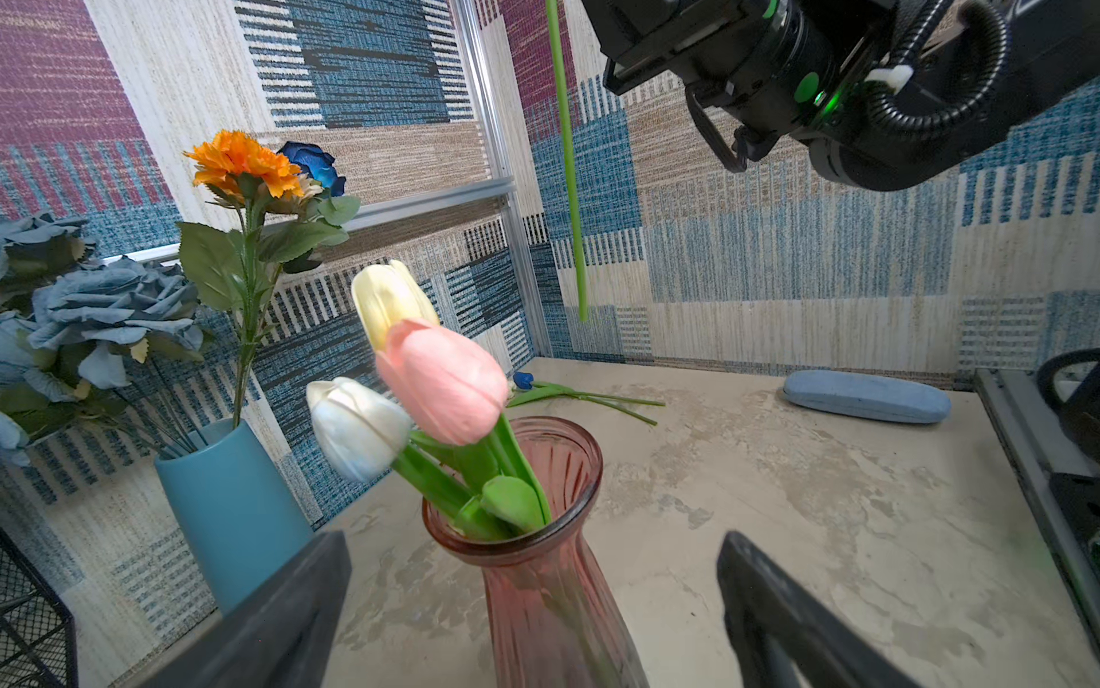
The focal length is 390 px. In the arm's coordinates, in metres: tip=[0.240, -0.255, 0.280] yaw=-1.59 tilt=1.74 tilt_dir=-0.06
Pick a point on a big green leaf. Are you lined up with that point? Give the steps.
Big green leaf: at (208, 251)
Where the gripper would land if lowered straight down: below the image
Gap right in the image ~ -0.262 m
Gap up in the image ~ 0.277 m
Image right, in the arm's axes = (cos(yaw), sin(yaw)) = (cos(-1.59), sin(-1.59)) = (-0.019, -1.000)
Image up, in the arm's axes = (-sin(yaw), cos(yaw)) = (1.000, -0.019)
Move = gap right * image right + gap up * image up = -0.262 * (-0.019, -1.000) + 0.277 * (1.000, -0.019) = (0.282, 0.257) m
Goal = tip + move = (0.240, -0.255) + (0.282, 0.257) = (0.522, 0.002) m
Distance to move = sqrt(0.282**2 + 0.257**2) = 0.382 m
Lined up (within 0.02 m)? 0.382 >= 0.02, so no
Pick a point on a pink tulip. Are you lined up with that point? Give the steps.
Pink tulip: at (448, 383)
Where the gripper would land if lowered straight down: below the image
Gap right in the image ~ -0.018 m
Gap up in the image ~ 0.044 m
Image right, in the arm's axes = (cos(yaw), sin(yaw)) = (cos(-1.59), sin(-1.59)) = (-0.019, -1.000)
Image up, in the arm's axes = (-sin(yaw), cos(yaw)) = (1.000, -0.019)
Move = gap right * image right + gap up * image up = -0.018 * (-0.019, -1.000) + 0.044 * (1.000, -0.019) = (0.044, 0.017) m
Goal = tip + move = (0.240, -0.255) + (0.044, 0.017) = (0.284, -0.238) m
Distance to move = sqrt(0.044**2 + 0.017**2) = 0.047 m
Lined up (within 0.02 m)? 0.047 >= 0.02, so no
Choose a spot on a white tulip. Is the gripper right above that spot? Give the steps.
White tulip: at (361, 426)
Where the gripper would land if lowered straight down: below the image
Gap right in the image ~ -0.063 m
Gap up in the image ~ 0.063 m
Image right, in the arm's axes = (cos(yaw), sin(yaw)) = (cos(-1.59), sin(-1.59)) = (-0.019, -1.000)
Image up, in the arm's axes = (-sin(yaw), cos(yaw)) = (1.000, -0.019)
Move = gap right * image right + gap up * image up = -0.063 * (-0.019, -1.000) + 0.063 * (1.000, -0.019) = (0.064, 0.062) m
Goal = tip + move = (0.240, -0.255) + (0.064, 0.062) = (0.304, -0.193) m
Distance to move = sqrt(0.064**2 + 0.062**2) = 0.089 m
Lined up (within 0.02 m)? 0.089 >= 0.02, so no
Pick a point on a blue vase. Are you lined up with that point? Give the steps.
Blue vase: at (246, 528)
Where the gripper would land if lowered straight down: below the image
Gap right in the image ~ -0.300 m
Gap up in the image ~ 0.226 m
Image right, in the arm's axes = (cos(yaw), sin(yaw)) = (cos(-1.59), sin(-1.59)) = (-0.019, -1.000)
Image up, in the arm's axes = (-sin(yaw), cos(yaw)) = (1.000, -0.019)
Move = gap right * image right + gap up * image up = -0.300 * (-0.019, -1.000) + 0.226 * (1.000, -0.019) = (0.232, 0.296) m
Goal = tip + move = (0.240, -0.255) + (0.232, 0.296) = (0.472, 0.041) m
Distance to move = sqrt(0.232**2 + 0.296**2) = 0.376 m
Lined up (within 0.02 m)? 0.376 >= 0.02, so no
